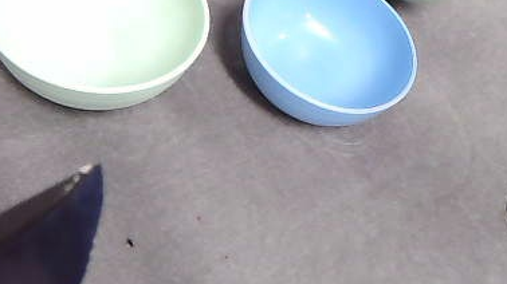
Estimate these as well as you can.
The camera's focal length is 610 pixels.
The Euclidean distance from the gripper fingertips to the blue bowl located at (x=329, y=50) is 0.374 m.
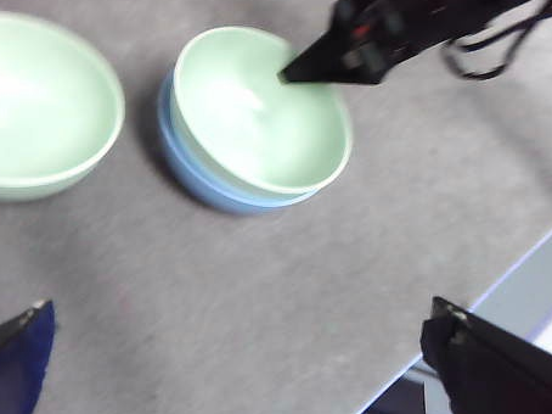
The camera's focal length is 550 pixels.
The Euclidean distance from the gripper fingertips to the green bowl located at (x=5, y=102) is 0.330 m.
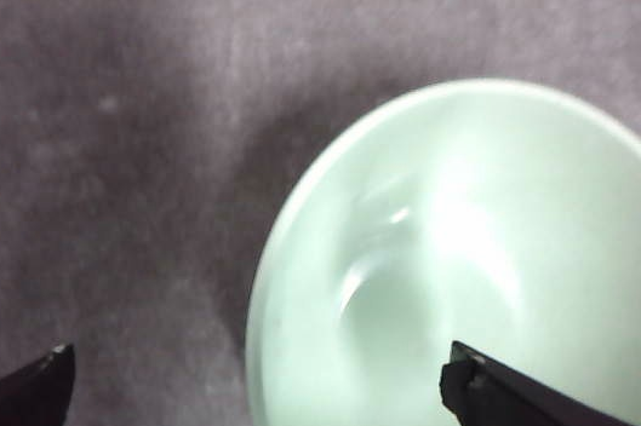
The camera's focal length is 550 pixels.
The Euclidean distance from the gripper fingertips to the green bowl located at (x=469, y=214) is 0.098 m.
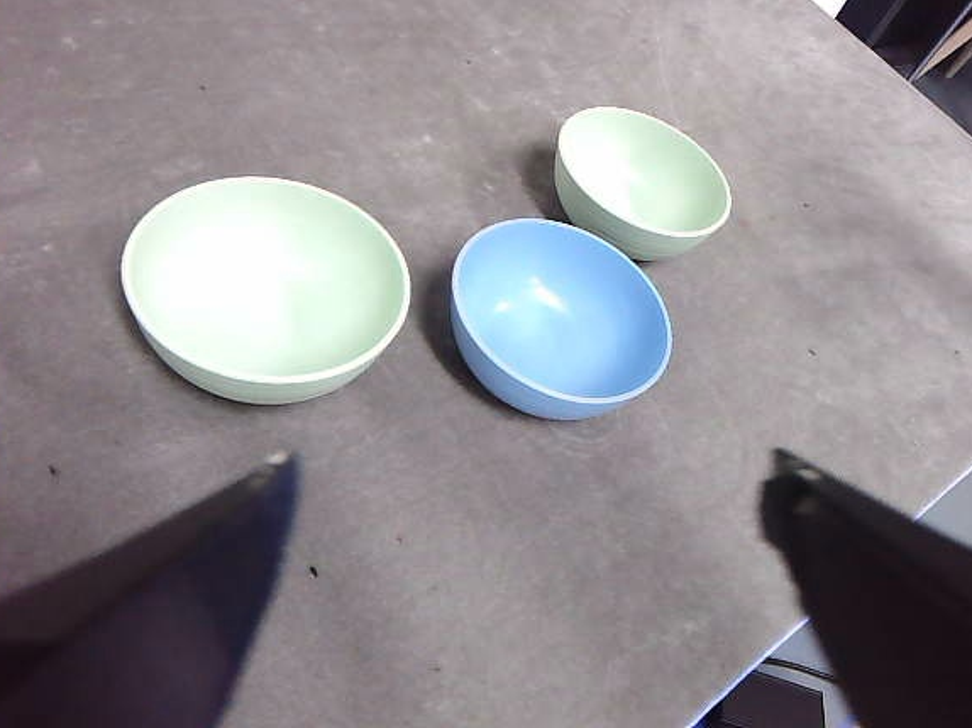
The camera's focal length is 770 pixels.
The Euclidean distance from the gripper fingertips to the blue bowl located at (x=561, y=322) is 0.375 m.
